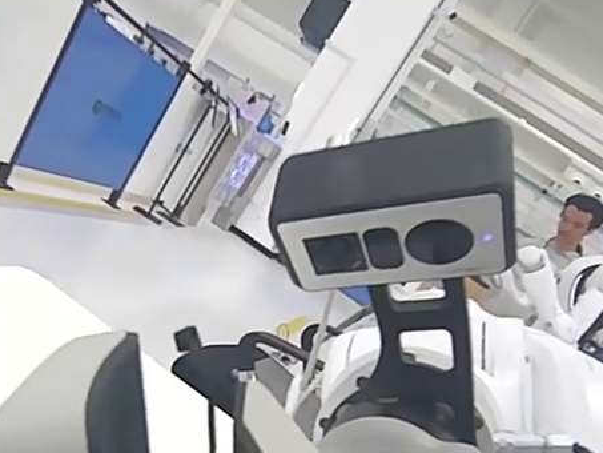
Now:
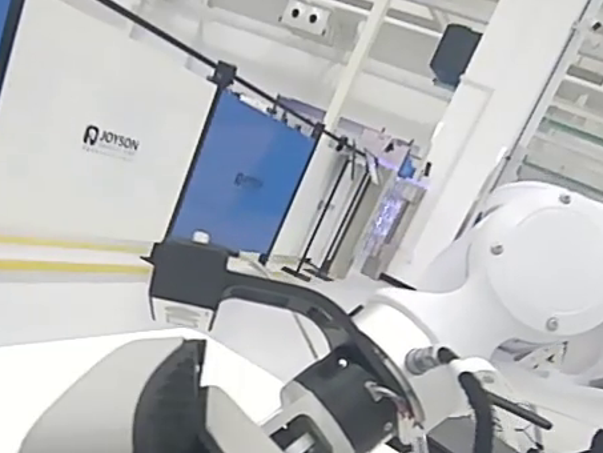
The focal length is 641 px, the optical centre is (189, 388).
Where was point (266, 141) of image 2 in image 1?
[130, 71]
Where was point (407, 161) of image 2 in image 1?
[267, 117]
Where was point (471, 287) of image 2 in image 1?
moved
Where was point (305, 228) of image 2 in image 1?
[161, 169]
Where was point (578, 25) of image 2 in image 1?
[437, 12]
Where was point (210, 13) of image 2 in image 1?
out of view
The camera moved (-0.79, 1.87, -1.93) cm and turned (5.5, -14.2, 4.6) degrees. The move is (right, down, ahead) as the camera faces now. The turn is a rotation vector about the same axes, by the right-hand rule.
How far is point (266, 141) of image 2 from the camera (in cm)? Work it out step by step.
In image 1: (130, 71)
Lens distortion: small
Corrected for the turn = (130, 71) rotated by (-5.5, 14.2, -4.6) degrees = (267, 143)
Parallax in y = 143 − 141 = 2 px, too small to triangulate
Depth by eye ≈ 380.6 cm
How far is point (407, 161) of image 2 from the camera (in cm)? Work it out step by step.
In image 1: (267, 117)
Lens distortion: small
Corrected for the turn = (267, 117) rotated by (-5.5, 14.2, -4.6) degrees = (410, 162)
Parallax in x = 410 − 407 = 3 px, too small to triangulate
Depth by eye ≈ 463.9 cm
